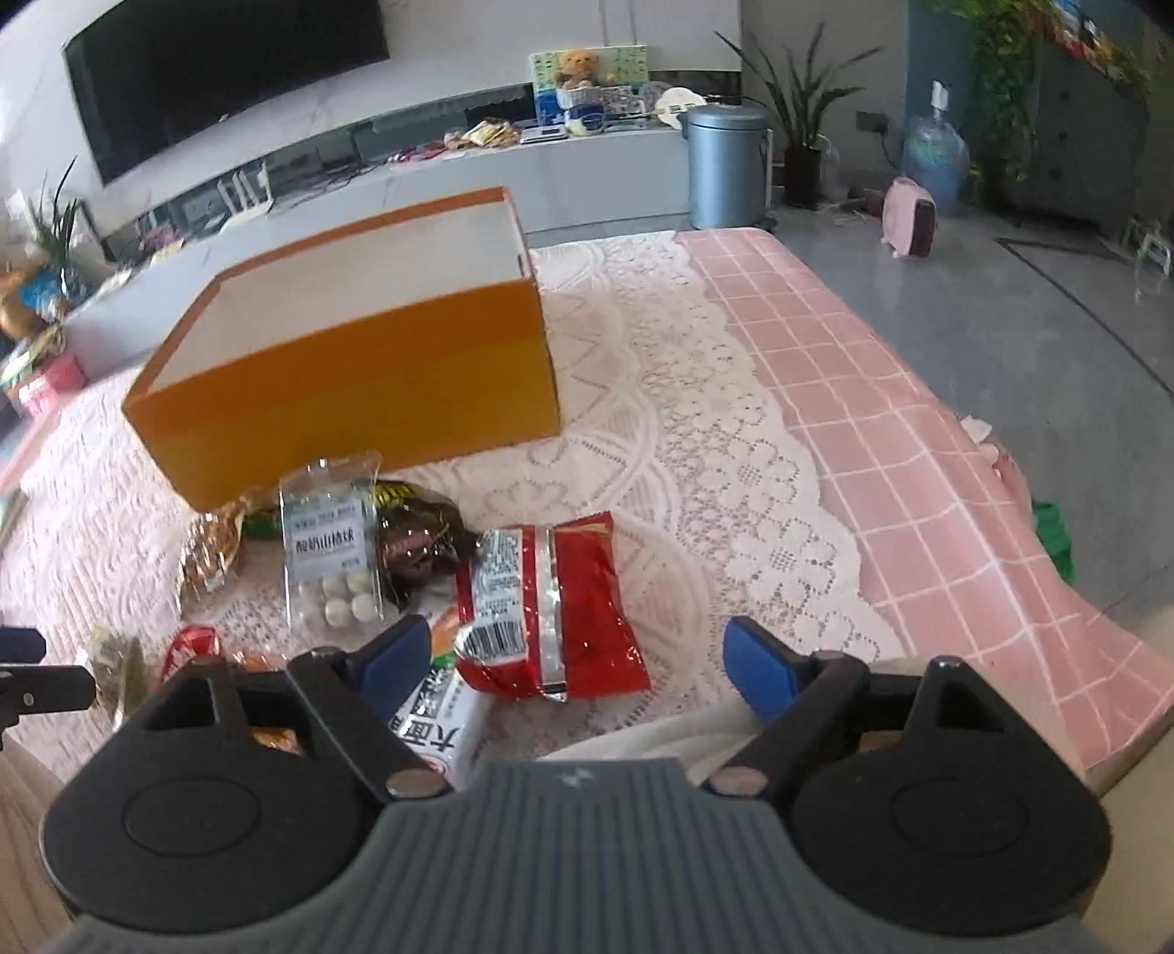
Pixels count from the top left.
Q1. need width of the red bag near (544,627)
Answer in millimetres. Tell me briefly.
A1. 74 millimetres, roughly.

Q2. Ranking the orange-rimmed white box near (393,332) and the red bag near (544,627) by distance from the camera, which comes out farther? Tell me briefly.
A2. It would be the orange-rimmed white box.

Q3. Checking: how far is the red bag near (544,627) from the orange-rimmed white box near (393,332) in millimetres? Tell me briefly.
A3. I'd say 182 millimetres.

